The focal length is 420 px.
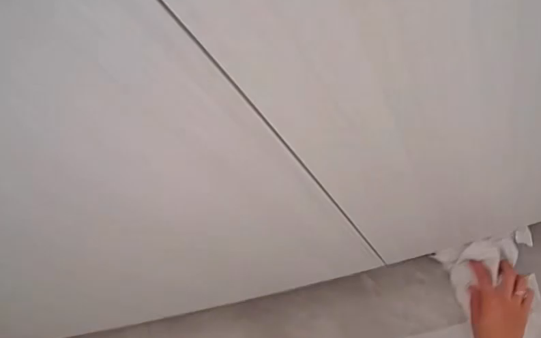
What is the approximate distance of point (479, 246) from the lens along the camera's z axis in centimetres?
54.9

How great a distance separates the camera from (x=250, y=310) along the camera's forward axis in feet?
2.331

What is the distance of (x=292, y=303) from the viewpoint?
0.686 metres

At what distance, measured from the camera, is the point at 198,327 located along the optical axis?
0.736 meters

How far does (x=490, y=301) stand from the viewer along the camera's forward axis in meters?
0.512

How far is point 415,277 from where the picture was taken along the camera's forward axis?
0.619 m

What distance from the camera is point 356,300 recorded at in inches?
25.22

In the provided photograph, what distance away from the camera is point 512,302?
1.622ft

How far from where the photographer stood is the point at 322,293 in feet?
2.217
